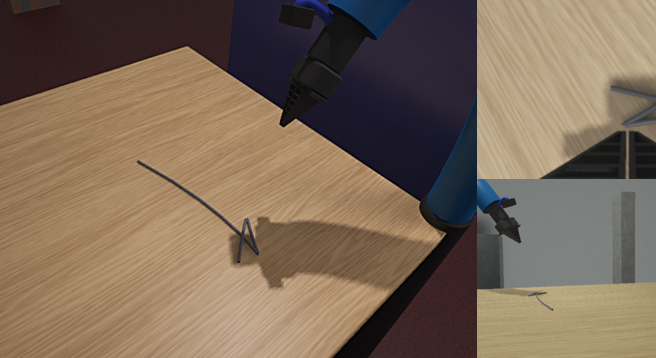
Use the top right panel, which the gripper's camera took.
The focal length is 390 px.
The spot at x=550, y=163 lies at roughly 0.362 m from the camera.
The spot at x=569, y=0 has a depth from the camera of 0.379 m.
From the viewpoint of this photo, the spot at x=617, y=10 is 0.352 m away.
The actual distance between the spot at x=617, y=10 and the spot at x=569, y=0 is close to 0.052 m.
